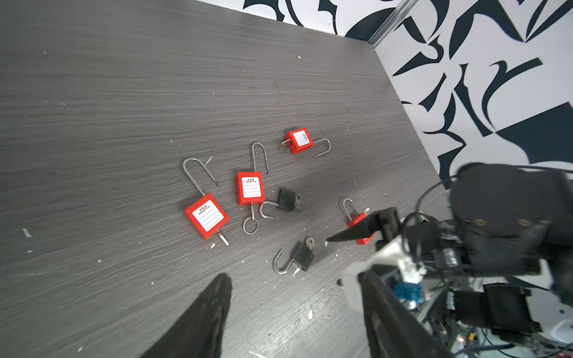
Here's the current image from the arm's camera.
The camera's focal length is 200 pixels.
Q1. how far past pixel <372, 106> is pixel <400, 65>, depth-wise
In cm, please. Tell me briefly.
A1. Pixel <400, 65> sits 14.5 centimeters further back.

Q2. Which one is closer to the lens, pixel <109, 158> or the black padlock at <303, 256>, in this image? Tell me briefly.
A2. Pixel <109, 158> is nearer the lens.

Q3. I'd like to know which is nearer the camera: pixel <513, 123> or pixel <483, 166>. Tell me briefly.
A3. pixel <483, 166>

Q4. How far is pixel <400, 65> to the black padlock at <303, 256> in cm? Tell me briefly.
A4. I get 76.1 centimeters.

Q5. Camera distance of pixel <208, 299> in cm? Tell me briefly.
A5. Its depth is about 7.8 centimeters.

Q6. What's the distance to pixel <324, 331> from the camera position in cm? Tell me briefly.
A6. Approximately 31.0 centimeters.

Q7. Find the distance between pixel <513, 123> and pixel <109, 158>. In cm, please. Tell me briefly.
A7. Roughly 89.3 centimeters in a straight line.

